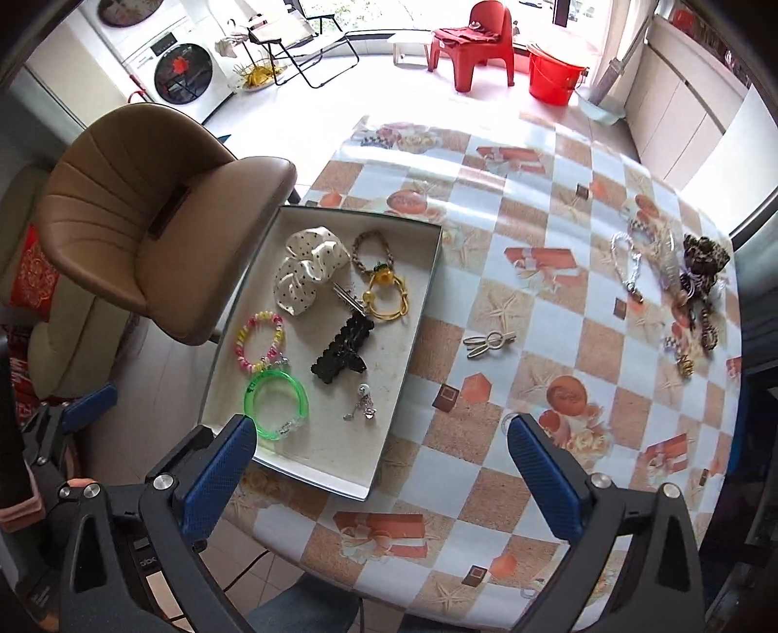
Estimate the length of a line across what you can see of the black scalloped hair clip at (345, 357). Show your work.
Actual size ≈ 7.9 cm
Edges: (326, 383), (373, 322)
Size in pixels = √((373 - 326)² + (383 - 322)²) = 77 px
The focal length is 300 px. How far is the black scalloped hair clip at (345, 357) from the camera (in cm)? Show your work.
Distance = focal length · actual size / size in pixels = 300 · 7.9 / 77 = 30.8 cm
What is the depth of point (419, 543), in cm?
25.1
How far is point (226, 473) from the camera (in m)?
0.086
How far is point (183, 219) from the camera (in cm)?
59.2
